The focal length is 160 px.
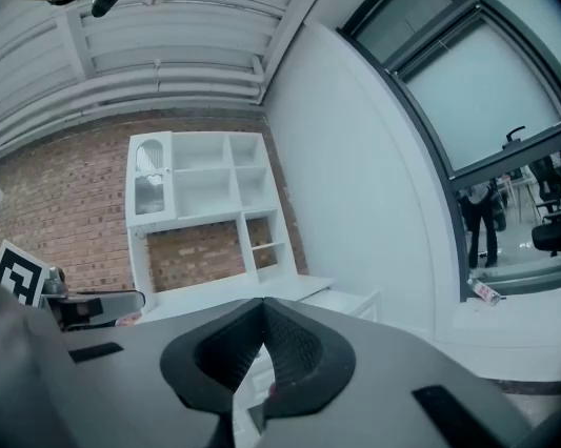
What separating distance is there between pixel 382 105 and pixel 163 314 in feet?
5.220

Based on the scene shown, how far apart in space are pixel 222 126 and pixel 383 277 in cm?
183.3

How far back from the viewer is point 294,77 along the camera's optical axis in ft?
3.683

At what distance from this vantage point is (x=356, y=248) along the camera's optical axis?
3.237ft

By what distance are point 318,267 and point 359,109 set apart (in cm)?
119.1

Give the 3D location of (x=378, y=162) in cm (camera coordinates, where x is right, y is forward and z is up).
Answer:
(53.7, 76.4, 32.9)

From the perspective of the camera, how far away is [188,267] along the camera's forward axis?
1.035 m

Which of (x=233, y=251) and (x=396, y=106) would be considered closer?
(x=396, y=106)

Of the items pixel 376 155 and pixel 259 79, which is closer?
pixel 376 155

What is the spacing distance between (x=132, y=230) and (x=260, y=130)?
1.512 m

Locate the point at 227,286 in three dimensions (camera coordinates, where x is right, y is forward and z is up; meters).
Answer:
(-0.362, 1.038, -0.441)

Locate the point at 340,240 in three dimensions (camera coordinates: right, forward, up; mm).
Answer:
(422, 1088, -116)

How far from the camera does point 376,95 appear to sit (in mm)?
649

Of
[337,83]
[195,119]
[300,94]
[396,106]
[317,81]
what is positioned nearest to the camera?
[396,106]

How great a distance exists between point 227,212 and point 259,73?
1.410 meters

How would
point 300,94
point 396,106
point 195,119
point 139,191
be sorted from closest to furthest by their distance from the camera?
1. point 396,106
2. point 139,191
3. point 300,94
4. point 195,119

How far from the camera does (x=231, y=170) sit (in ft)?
3.375

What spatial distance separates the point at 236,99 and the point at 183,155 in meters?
0.847

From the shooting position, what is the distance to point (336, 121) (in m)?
0.922

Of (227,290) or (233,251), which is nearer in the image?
(227,290)

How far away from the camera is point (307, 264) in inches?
57.49

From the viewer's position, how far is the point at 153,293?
2.696ft

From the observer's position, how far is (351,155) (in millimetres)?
896
